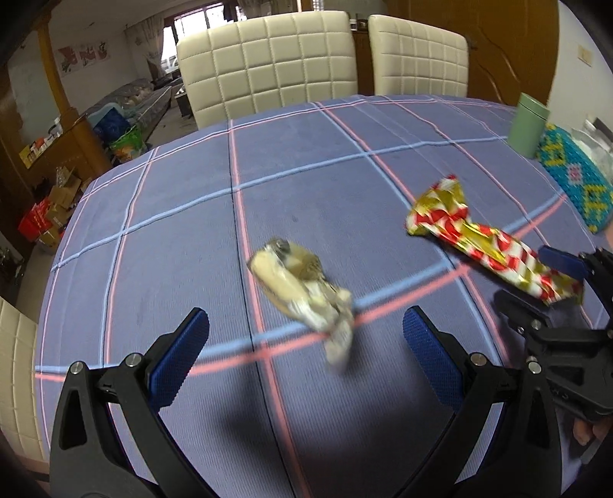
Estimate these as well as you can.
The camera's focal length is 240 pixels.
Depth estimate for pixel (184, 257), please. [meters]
0.193m.
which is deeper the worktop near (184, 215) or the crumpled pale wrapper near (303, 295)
The worktop.
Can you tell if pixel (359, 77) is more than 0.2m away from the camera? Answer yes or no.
Yes.
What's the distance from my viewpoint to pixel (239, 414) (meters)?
0.116m.
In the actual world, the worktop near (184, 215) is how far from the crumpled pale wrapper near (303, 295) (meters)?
0.179m.
